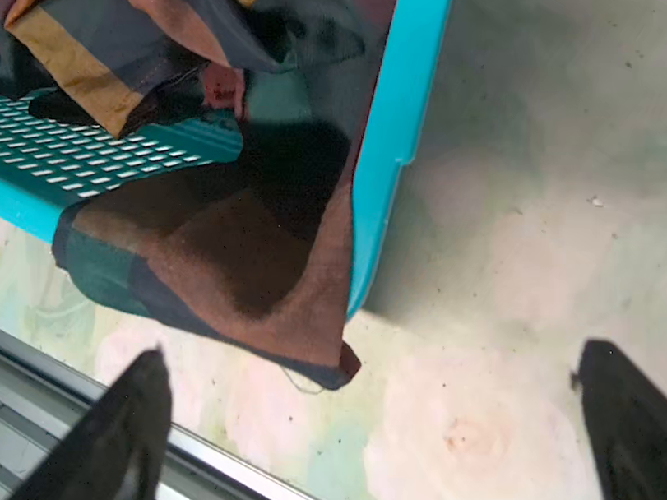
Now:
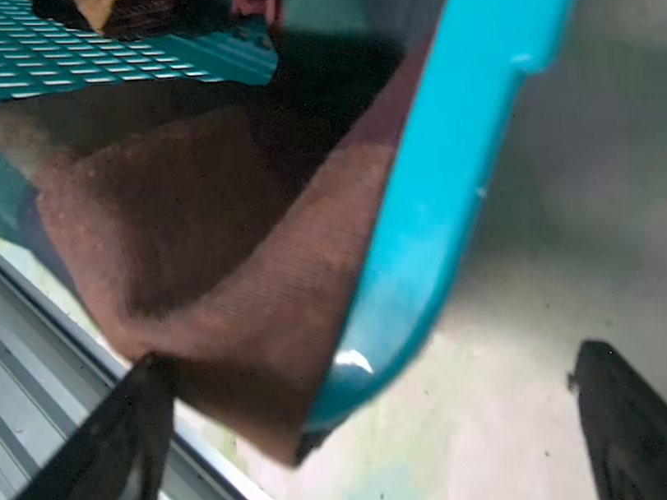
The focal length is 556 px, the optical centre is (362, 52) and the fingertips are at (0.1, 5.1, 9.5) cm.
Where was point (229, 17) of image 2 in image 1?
[201, 109]
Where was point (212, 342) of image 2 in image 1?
[290, 319]
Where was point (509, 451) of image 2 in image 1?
[421, 389]
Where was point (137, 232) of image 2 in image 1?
[227, 269]
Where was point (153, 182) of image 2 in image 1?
[222, 241]
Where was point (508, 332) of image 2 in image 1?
[416, 312]
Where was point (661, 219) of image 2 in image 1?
[501, 226]
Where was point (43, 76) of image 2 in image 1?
[85, 176]
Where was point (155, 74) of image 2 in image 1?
[163, 163]
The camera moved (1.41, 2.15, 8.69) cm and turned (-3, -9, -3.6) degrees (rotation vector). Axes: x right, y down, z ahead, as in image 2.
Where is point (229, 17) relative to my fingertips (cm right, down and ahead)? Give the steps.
In image 1: (201, 109)
Lens distortion: small
Without the rotation = (201, 109) rotated by (3, 9, 3.6) degrees = (290, 71)
Disparity in x = 290 − 229 = 61 px
Pixels from centre = 290 − 362 = -72 px
Depth = (focal length × move right − pixels from centre × move ahead) ÷ disparity = (556 × 1.41 − (-72) × 8.69) ÷ 61 = (783.96 − (-625.68)) ÷ 61 = 1409.64 ÷ 61 = 23.1 cm
Right of the camera ≈ -5.5 cm
Down from the camera ≈ -1.3 cm
From the fingertips = (right, down, depth) − fingertips = (-5.5, -1.3, 23.1) − (0.1, 5.1, 9.5) = (-5.6, -6.4, 13.6) cm
Between the fingers? no
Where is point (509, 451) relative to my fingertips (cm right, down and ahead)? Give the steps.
In image 1: (421, 389)
Lens distortion: small, but non-square pixels can throw off triangulation
Estimated depth ≈ 15.7 cm
Right of the camera ≈ 4.1 cm
Down from the camera ≈ 10.5 cm
From the fingertips = (right, down, depth) − fingertips = (4.1, 10.5, 15.7) − (0.1, 5.1, 9.5) = (4.0, 5.4, 6.2) cm
Between the fingers? no
